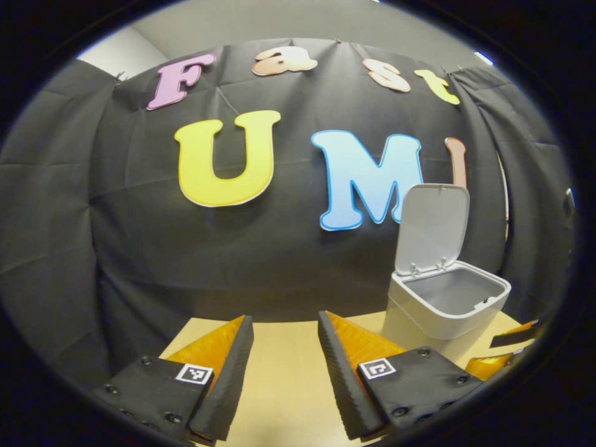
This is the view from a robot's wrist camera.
In this photo, of the point at 442,164 and the point at 441,276, the one closer to the camera is the point at 441,276.
The point at 277,162 lies at roughly 56.0 cm from the camera.
The distance from the camera to the point at 208,322 comes out to 62.9 cm.
The distance of the point at 441,276 from the point at 208,322 is about 80.1 cm.
Looking through the camera, the point at 296,94 is about 54.9 cm away.
Looking through the camera, the point at 380,219 is about 55.8 cm away.
Between the point at 277,162 and the point at 442,164, the distance is 61.2 cm.
